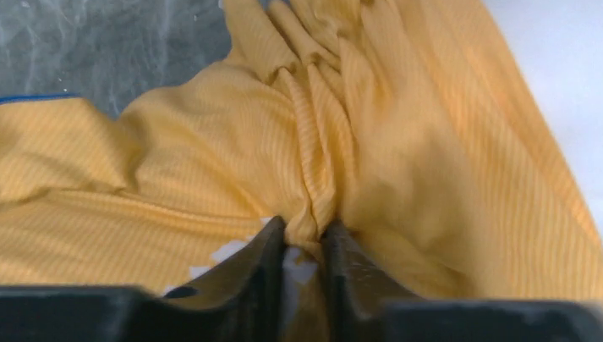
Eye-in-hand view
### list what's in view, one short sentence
A bunched yellow-orange cloth, dark gripper fingers, a grey speckled surface and a white area at the right.

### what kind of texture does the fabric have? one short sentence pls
It has fine parallel ribbed lines running along it.

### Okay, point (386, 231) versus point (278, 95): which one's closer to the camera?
point (386, 231)

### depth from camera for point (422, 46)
6.1 inches

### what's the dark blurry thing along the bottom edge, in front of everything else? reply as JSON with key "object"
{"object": "gripper"}

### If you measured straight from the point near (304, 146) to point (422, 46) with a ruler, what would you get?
2.6 inches

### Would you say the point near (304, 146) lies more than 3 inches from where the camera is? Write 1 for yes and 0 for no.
1

